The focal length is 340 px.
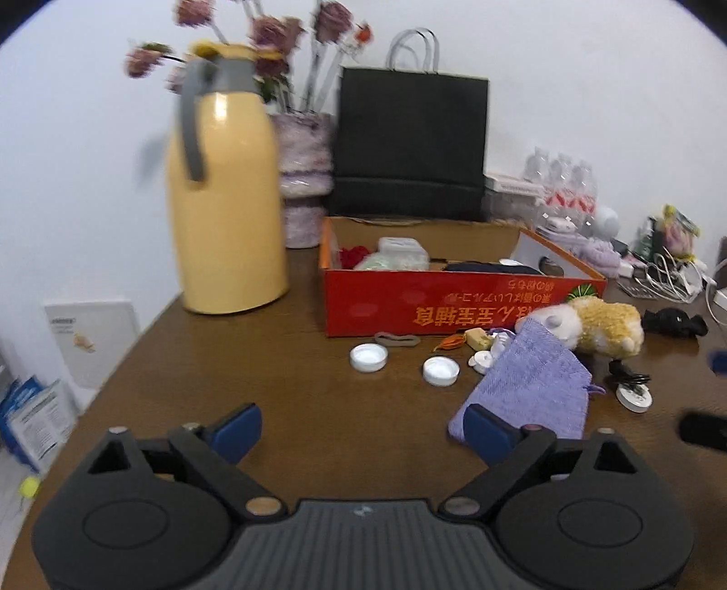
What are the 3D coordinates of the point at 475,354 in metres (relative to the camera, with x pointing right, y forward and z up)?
(0.100, 0.290, -0.025)

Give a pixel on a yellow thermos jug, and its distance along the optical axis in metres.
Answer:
(225, 195), 0.300 metres

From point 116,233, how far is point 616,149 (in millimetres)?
1210

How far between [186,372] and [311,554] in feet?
0.881

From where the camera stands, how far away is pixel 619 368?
0.253 meters

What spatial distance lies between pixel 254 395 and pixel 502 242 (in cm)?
45.5

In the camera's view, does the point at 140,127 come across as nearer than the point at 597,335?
No

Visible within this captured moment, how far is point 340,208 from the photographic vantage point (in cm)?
53.8

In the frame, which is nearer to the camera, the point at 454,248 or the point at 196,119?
the point at 196,119

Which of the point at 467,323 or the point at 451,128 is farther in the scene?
the point at 451,128

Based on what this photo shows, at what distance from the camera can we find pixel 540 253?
17.96 inches

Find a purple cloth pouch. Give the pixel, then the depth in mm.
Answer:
(530, 388), 249 mm

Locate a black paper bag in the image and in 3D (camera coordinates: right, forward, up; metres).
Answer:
(411, 145), at (0.079, 0.486, 0.292)

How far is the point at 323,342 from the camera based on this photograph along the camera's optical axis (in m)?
0.318

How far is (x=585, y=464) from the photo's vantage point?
0.067m

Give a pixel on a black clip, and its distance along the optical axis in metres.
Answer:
(622, 373), 0.248 metres

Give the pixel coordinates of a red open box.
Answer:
[455, 297]

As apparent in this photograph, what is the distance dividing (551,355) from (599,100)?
0.683 meters

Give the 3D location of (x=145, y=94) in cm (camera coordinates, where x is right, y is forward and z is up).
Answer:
(-46.5, 47.6, 49.7)

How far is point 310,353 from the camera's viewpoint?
0.302 meters

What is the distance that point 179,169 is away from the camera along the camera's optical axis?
10.88 inches

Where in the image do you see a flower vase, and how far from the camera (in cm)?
(302, 191), 50.9 cm

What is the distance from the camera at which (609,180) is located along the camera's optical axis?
58.3 cm
